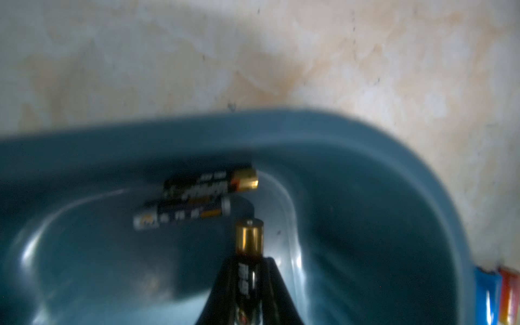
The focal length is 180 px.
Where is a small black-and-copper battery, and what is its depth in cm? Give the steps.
Position in the image: (248, 248)
Opposite edges: (237, 271), (260, 271)
Size in pixels = 260 - 237 = 23 px
Actual size: about 1.0 cm
Depth = focal length * actual size / size in pixels = 180 * 1.0 / 23 = 7.8 cm
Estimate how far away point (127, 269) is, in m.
0.088
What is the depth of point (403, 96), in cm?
11.5
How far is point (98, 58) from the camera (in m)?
0.080
